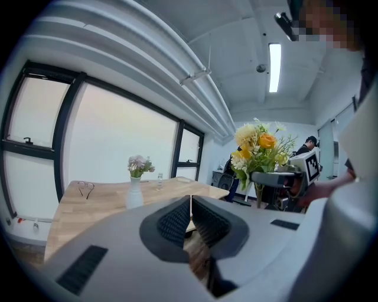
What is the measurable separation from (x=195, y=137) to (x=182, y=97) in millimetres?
1041

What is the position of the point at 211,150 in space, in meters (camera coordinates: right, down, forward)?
(0.562, -0.017, 2.205)

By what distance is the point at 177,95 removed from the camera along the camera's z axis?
1.168 m

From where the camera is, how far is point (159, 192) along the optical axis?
0.703m

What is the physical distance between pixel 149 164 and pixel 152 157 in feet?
3.193

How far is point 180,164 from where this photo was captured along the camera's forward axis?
69.65 inches

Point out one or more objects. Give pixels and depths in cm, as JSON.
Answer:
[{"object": "vase", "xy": [135, 191], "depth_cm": 38.3}, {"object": "pink flowers", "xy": [139, 165], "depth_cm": 40.1}]

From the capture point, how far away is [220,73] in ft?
5.491

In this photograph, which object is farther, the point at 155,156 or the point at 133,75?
the point at 155,156

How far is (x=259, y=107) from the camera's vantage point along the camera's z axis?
232.7 cm

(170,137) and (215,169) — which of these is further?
(215,169)

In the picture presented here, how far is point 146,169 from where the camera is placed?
0.418 meters

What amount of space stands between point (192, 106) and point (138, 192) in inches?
58.98

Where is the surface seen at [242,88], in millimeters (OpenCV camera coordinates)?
(1490, -1769, 1986)

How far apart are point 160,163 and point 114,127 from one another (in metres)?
0.866

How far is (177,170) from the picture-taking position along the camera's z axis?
1743mm

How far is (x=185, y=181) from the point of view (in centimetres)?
117.1

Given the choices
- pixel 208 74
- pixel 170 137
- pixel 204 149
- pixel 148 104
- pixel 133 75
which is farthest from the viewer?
pixel 204 149
